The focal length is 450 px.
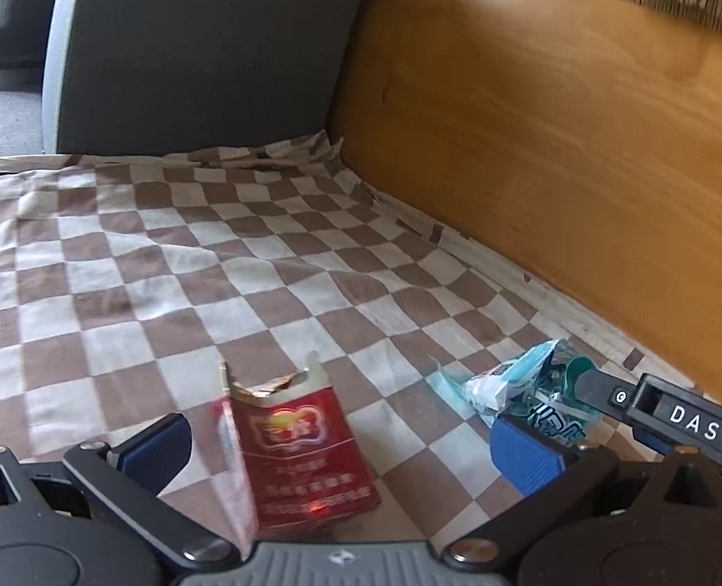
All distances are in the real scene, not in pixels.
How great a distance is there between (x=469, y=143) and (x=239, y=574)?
0.467 metres

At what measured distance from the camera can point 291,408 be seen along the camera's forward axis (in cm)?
19.8

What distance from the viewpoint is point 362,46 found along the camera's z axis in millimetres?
539

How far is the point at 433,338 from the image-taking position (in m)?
0.330

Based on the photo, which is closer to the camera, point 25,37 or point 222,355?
point 222,355

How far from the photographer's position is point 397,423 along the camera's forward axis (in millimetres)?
244

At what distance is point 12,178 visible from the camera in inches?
13.07

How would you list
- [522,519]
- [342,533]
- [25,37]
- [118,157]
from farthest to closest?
[25,37] > [118,157] > [342,533] > [522,519]

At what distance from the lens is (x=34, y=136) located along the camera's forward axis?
51.4 cm

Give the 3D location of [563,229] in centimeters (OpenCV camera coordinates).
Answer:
(18.9, -6.0, 39.2)

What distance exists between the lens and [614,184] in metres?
0.348

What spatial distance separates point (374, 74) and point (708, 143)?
0.402 meters

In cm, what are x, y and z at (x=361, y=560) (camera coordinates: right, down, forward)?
(0.0, 3.8, 5.7)

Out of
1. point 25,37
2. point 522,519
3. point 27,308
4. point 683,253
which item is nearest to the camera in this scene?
point 522,519

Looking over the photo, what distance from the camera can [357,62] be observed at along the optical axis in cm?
55.0

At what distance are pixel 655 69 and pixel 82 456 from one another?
0.446 meters

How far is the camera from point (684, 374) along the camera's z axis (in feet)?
1.037

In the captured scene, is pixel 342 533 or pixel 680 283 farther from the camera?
pixel 680 283

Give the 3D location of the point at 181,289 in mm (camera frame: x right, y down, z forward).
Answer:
(-122, -3, 293)

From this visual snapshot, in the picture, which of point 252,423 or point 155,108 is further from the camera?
point 155,108

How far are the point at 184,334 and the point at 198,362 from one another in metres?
0.026

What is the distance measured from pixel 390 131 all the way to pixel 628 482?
51.0 cm

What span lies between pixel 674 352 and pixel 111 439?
0.414 m
